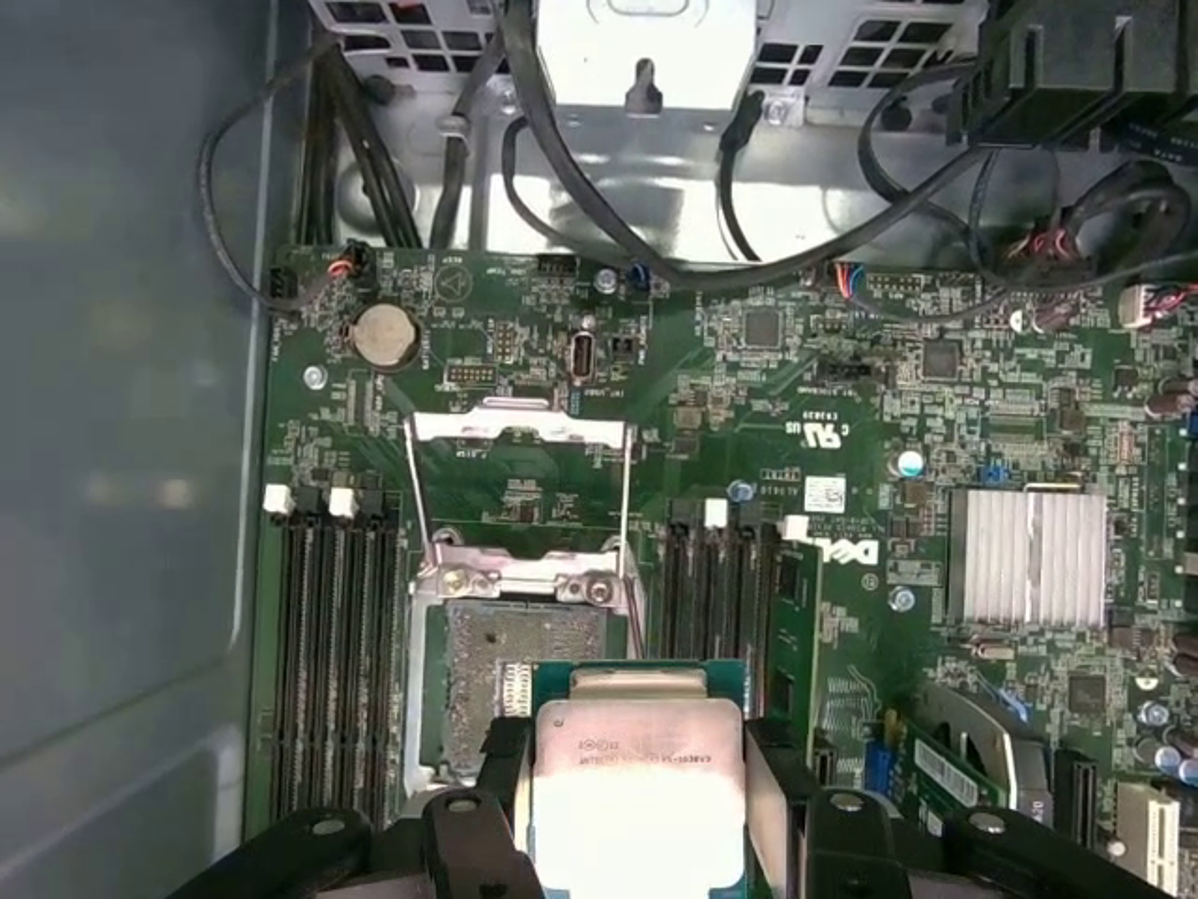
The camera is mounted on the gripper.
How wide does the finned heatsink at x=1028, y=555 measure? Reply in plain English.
The width across the finned heatsink at x=1028, y=555 works out to 0.047 metres.

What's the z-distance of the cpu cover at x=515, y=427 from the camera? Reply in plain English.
Seen from the camera, the cpu cover at x=515, y=427 lies at a depth of 0.243 metres.

